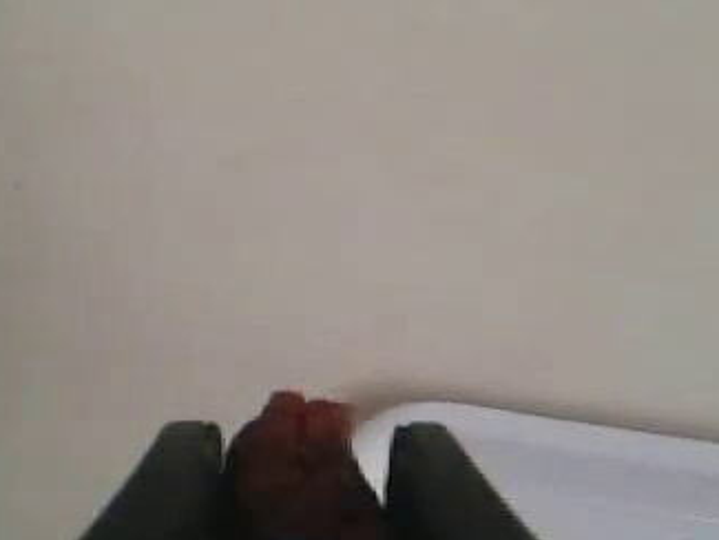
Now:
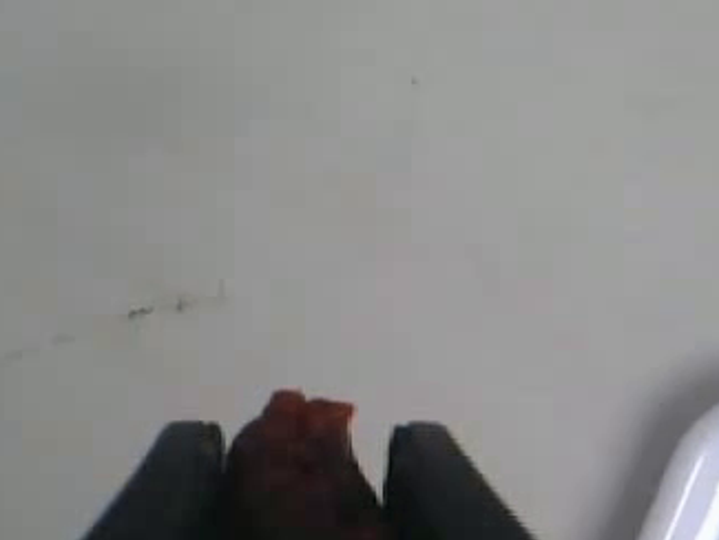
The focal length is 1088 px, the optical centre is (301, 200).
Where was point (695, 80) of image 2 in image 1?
[263, 131]
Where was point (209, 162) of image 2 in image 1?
out of view
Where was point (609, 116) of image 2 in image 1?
[197, 181]
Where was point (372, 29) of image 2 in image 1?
out of view
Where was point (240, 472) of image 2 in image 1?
on the gripper
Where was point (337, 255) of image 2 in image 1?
out of view
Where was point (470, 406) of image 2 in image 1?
hidden
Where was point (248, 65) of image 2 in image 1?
out of view
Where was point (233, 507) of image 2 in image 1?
on the gripper
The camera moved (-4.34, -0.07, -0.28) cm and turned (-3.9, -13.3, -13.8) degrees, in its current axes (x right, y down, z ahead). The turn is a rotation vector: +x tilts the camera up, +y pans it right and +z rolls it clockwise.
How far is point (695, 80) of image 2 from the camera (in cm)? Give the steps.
In image 1: (263, 131)
Lens distortion: small
Corrected for the turn = (263, 131) rotated by (3.9, 13.3, 13.8) degrees = (544, 78)
Parallax in x = 544 − 695 = -151 px
Pixels from centre = 544 − 301 = 243 px
Depth = (focal length × move right − pixels from centre × move ahead) / parallax = (1088 × (-4.34) − 243 × (-0.28)) / (-151) = (-4721.92 − (-68.04)) / (-151) = -4653.88 / (-151) = 30.8 cm
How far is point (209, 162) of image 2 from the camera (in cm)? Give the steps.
In image 1: out of view, so can't triangulate
Estimated depth ≈ 44.4 cm
